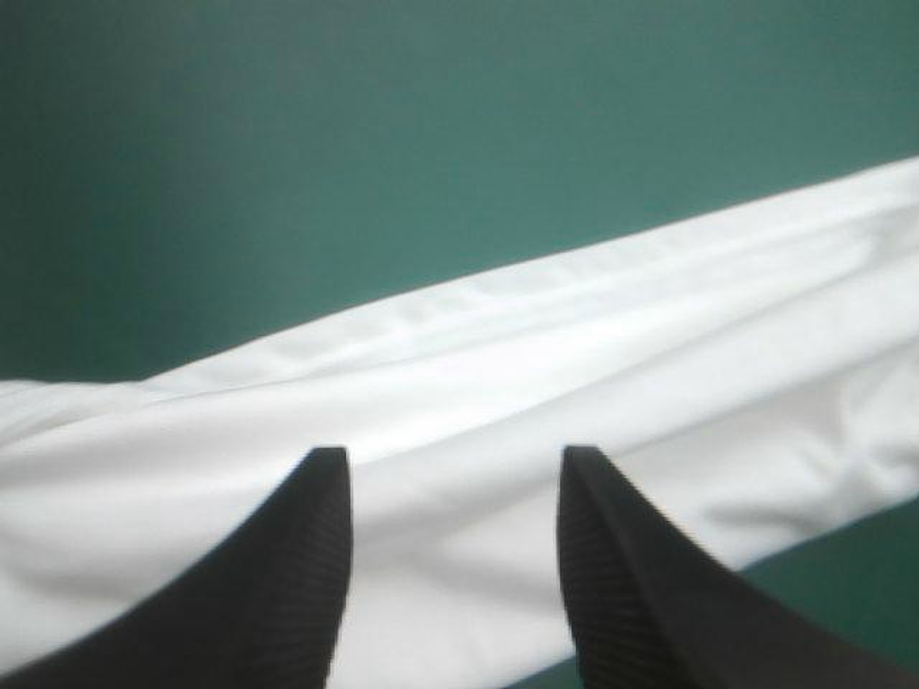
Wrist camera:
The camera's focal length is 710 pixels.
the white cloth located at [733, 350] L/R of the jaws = Right
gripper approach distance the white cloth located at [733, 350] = 17.4 centimetres
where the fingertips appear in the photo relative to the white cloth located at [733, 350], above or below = Below
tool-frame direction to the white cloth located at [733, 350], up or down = Down
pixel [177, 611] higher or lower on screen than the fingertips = Lower
